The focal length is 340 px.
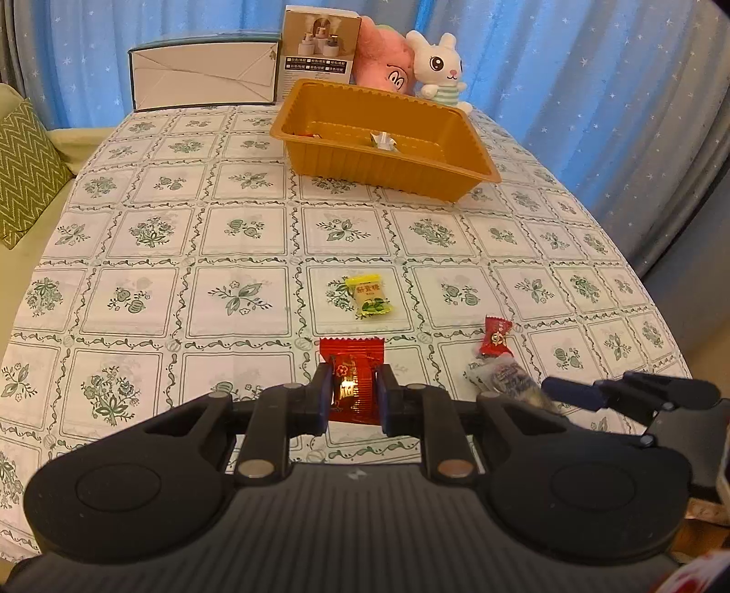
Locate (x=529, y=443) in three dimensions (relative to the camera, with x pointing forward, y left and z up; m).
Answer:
(0.064, -0.039, -0.035)

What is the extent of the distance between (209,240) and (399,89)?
491 millimetres

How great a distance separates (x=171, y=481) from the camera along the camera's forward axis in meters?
0.051

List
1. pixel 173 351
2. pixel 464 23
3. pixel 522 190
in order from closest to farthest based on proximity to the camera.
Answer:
pixel 173 351
pixel 522 190
pixel 464 23

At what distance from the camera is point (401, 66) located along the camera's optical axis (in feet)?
1.813

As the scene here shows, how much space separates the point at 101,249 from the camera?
27.2 centimetres

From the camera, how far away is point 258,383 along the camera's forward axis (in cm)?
22.9

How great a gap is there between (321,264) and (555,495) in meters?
0.283

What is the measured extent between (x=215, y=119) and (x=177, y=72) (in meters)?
0.133

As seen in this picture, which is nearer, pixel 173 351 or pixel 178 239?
pixel 173 351

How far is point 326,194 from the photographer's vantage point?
38.5cm

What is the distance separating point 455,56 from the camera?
537 millimetres

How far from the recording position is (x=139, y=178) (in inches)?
13.81

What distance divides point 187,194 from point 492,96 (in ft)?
2.851

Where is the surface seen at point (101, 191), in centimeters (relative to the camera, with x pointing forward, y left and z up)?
(32.3, 31.8, 12.0)

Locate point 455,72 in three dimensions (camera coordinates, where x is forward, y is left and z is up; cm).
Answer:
(54.8, -19.4, 42.1)

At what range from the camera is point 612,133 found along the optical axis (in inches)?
31.83

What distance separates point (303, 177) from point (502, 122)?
2.547ft

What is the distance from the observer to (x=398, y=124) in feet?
1.646

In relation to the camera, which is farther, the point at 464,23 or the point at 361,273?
the point at 464,23

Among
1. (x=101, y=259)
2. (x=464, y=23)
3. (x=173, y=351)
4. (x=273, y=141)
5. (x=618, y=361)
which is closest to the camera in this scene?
(x=173, y=351)

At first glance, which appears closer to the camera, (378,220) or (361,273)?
(361,273)

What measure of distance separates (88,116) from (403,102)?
3.743ft
